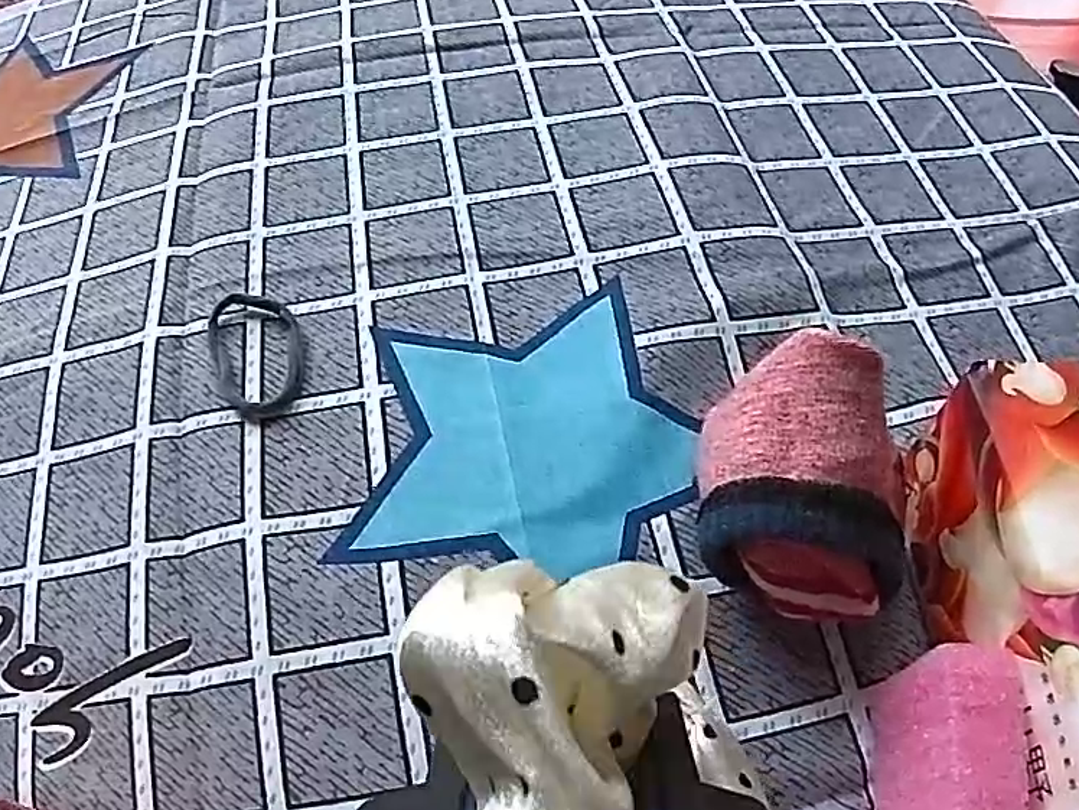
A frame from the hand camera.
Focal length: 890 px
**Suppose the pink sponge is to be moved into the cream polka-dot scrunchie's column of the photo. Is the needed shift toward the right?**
no

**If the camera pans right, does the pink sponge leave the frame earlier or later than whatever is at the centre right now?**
later

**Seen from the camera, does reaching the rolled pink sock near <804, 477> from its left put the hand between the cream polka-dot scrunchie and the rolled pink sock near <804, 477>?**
yes

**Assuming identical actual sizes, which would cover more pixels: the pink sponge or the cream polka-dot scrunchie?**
the cream polka-dot scrunchie

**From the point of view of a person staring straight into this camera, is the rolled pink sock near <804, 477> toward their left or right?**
left

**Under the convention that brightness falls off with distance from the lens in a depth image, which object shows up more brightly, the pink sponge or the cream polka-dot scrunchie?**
the cream polka-dot scrunchie

